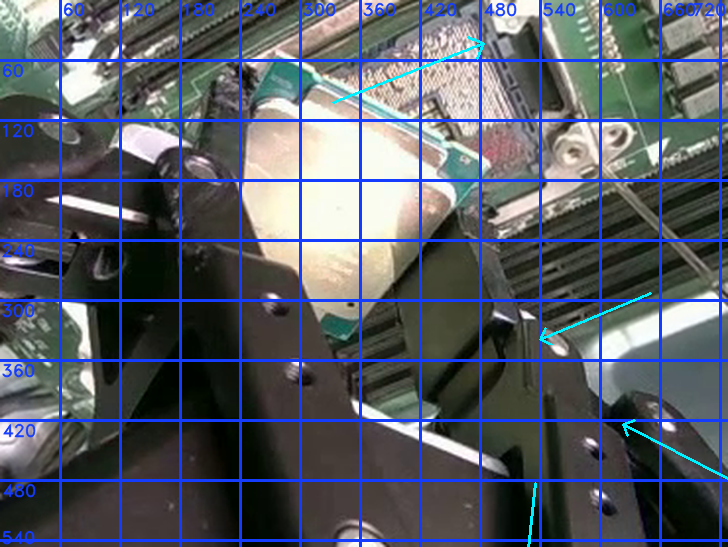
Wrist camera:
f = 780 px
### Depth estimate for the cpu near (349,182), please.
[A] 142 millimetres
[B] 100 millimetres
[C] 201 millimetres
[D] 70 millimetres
A

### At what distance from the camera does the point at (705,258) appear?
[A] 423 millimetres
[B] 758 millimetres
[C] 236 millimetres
C

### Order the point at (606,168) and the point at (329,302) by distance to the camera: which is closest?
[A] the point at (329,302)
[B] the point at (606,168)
A

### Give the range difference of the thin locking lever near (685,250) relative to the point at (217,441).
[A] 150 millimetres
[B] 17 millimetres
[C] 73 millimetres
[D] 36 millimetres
A

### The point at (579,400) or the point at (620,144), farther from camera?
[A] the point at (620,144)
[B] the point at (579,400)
A

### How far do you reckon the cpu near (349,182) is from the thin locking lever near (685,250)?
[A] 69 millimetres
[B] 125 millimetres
B

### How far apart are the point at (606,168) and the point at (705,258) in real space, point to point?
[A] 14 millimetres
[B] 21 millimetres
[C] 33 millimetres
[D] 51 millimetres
D

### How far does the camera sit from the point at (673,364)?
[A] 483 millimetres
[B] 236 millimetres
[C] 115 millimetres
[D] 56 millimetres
B

